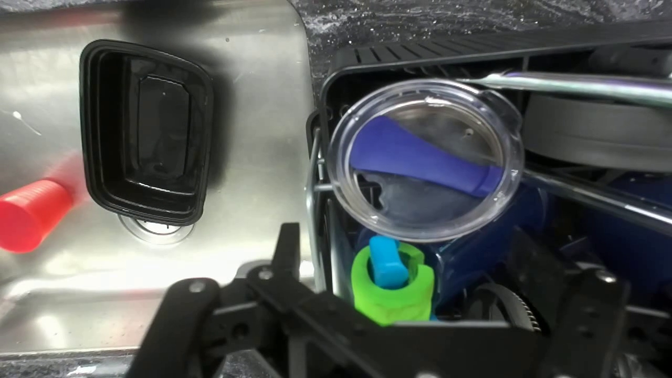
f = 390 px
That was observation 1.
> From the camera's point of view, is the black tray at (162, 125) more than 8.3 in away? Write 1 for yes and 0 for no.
1
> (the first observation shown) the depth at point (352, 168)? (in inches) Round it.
The picture puts point (352, 168) at a depth of 8 in.
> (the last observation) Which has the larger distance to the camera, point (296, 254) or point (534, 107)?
From the camera's viewpoint, the farther of point (296, 254) and point (534, 107) is point (534, 107).
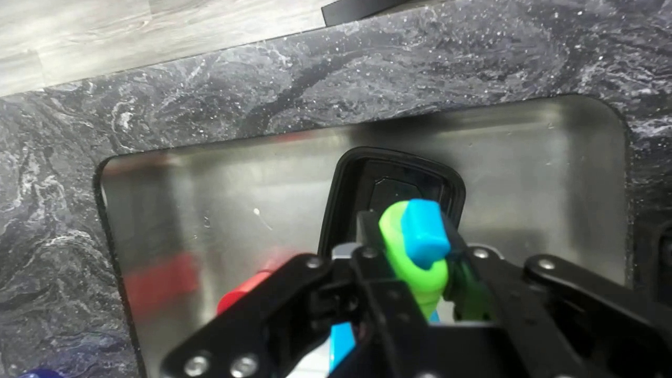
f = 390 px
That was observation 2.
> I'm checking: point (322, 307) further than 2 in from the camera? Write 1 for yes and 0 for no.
1
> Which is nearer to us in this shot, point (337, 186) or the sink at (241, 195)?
From the camera's viewpoint, the closer of point (337, 186) and the sink at (241, 195) is point (337, 186).
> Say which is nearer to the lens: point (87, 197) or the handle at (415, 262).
Checking point (87, 197) against the handle at (415, 262), the one with less depth is the handle at (415, 262).
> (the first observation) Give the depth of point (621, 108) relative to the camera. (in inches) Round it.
Looking through the camera, point (621, 108) is about 5 in away.
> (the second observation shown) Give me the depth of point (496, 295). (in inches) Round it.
Relative to the camera, point (496, 295) sits at a depth of 4 in.
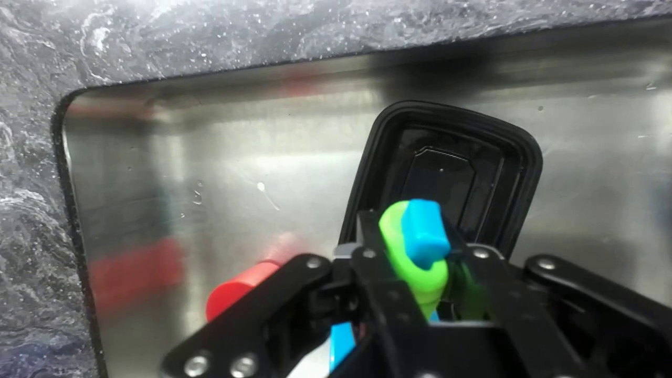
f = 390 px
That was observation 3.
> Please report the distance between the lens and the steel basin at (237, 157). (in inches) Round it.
The range from the camera to the steel basin at (237, 157) is 17 in.
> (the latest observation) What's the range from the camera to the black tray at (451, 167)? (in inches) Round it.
The scene depth at the black tray at (451, 167) is 16 in.
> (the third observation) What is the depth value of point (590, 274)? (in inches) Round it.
Along the camera's viewing axis, point (590, 274) is 5 in out.
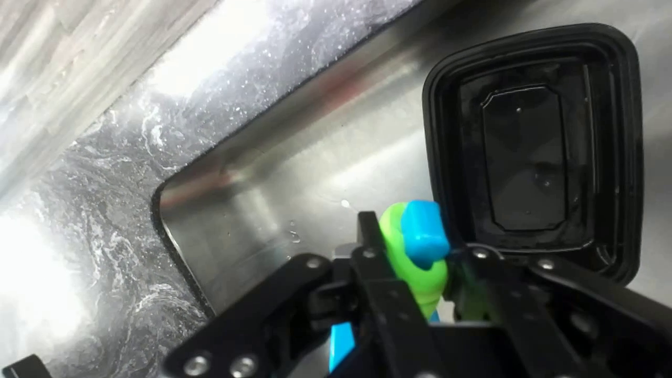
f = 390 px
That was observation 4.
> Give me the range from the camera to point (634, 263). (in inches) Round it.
The z-distance from the camera to point (634, 263) is 12 in.
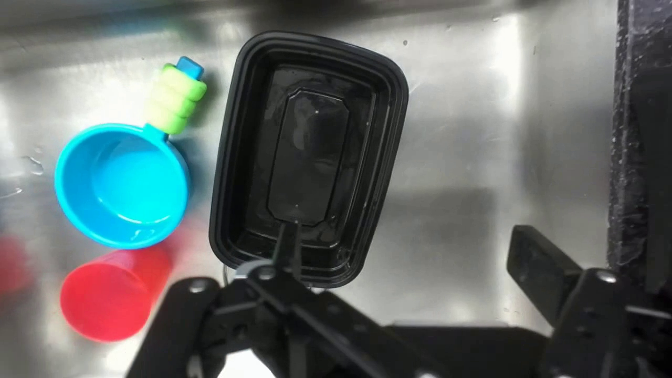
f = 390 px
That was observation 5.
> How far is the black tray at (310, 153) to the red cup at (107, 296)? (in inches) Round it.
As the crow flies, the black tray at (310, 153) to the red cup at (107, 296) is 9 in.
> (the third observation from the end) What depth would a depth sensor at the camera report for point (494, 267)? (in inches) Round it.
The camera is separated from point (494, 267) by 5 in.
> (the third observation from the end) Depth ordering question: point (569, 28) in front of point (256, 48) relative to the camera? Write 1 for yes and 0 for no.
1
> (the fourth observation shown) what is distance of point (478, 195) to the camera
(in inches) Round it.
The scene depth at point (478, 195) is 16 in.
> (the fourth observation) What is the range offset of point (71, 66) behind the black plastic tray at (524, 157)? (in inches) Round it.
Along the viewing axis, point (71, 66) lies beyond the black plastic tray at (524, 157) by 39 in.
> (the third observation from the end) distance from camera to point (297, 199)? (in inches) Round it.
The z-distance from the camera to point (297, 199) is 18 in.
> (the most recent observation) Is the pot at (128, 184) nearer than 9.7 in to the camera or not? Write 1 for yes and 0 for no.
0
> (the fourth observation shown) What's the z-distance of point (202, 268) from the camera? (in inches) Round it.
Point (202, 268) appears at a camera distance of 16 in.
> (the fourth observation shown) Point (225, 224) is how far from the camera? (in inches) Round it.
The depth of point (225, 224) is 17 in.
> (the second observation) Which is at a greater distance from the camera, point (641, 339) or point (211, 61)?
From the camera's viewpoint, the farther of point (641, 339) and point (211, 61) is point (211, 61).
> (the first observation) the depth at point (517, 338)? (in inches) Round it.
Seen from the camera, point (517, 338) lies at a depth of 4 in.
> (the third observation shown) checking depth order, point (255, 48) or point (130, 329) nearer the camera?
From the camera's viewpoint, the closer of point (255, 48) and point (130, 329) is point (255, 48).
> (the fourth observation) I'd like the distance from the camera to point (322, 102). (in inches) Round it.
In camera coordinates, point (322, 102) has a depth of 15 in.
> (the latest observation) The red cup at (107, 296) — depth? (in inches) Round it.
From the look of it, the red cup at (107, 296) is 13 in from the camera.
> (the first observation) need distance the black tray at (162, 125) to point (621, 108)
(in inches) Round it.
The distance separating the black tray at (162, 125) and point (621, 108) is roughly 20 in.
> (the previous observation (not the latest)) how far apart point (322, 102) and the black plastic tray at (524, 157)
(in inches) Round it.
A straight line from point (322, 102) to the black plastic tray at (524, 157) would be 8 in long.
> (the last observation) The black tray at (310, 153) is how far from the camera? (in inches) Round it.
The black tray at (310, 153) lies at roughly 16 in from the camera.
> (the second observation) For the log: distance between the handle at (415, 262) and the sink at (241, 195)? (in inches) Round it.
The vector from the handle at (415, 262) to the sink at (241, 195) has a length of 17 in.
